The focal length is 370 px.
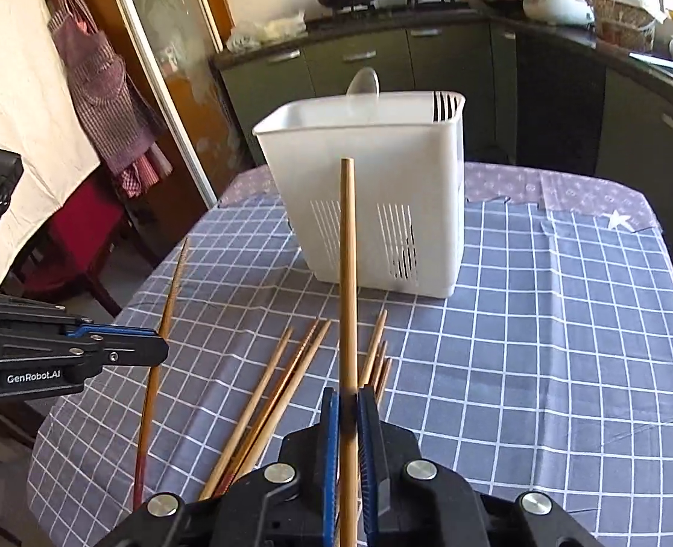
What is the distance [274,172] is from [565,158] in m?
1.24

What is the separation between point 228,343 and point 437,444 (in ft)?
0.65

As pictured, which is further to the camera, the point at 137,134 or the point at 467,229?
the point at 137,134

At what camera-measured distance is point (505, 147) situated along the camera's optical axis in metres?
1.68

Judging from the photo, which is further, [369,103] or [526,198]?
[526,198]

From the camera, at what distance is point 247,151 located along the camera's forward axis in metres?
1.84

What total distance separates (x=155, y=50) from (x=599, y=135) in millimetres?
1463

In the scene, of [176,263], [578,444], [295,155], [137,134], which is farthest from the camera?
[137,134]

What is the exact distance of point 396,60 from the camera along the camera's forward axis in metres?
1.50

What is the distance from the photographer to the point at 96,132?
103.8cm

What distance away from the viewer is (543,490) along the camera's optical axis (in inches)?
6.69

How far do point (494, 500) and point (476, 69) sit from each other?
1881 millimetres

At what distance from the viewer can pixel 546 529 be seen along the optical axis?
5.2cm

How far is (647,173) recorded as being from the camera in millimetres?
654

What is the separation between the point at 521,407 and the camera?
0.21 meters

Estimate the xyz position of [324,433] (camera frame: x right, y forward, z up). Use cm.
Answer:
(-0.3, 9.2, -4.2)

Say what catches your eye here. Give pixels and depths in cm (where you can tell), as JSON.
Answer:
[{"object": "utensil holder", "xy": [375, 179], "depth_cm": 23.9}, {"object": "plain wooden chopstick", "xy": [347, 275]}]

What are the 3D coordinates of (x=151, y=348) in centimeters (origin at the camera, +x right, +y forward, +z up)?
(-10.3, 18.5, -3.9)
